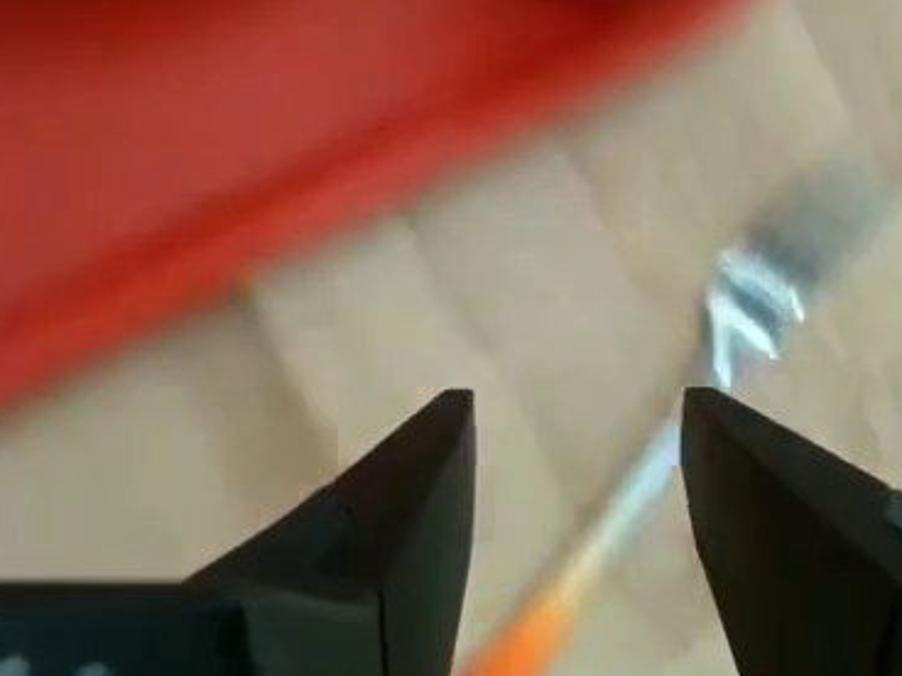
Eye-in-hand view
The camera sees the fork near [756, 290] at a depth of 0.23 m.
The TCP must translate sideways to align with the fork near [756, 290], by 0.06 m to the right.
